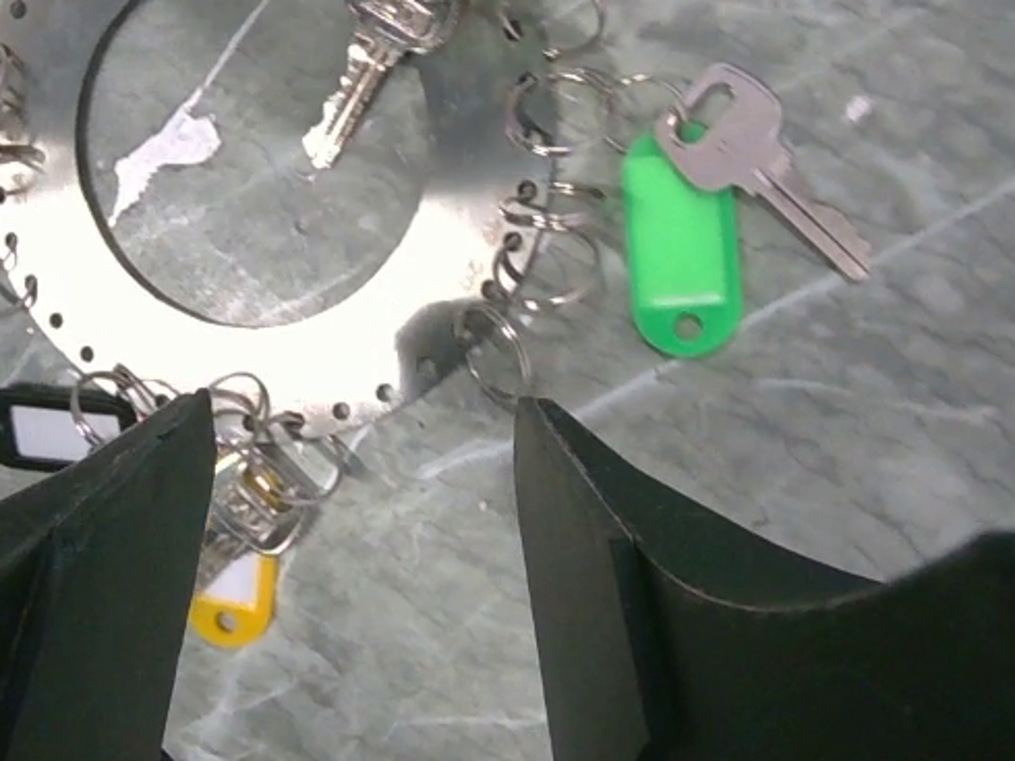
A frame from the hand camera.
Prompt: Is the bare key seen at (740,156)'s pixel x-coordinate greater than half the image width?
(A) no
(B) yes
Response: (B) yes

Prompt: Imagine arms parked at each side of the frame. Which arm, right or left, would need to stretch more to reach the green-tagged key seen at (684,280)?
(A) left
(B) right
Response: (A) left

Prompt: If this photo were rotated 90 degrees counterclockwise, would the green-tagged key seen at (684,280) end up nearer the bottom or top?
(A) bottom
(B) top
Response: (B) top

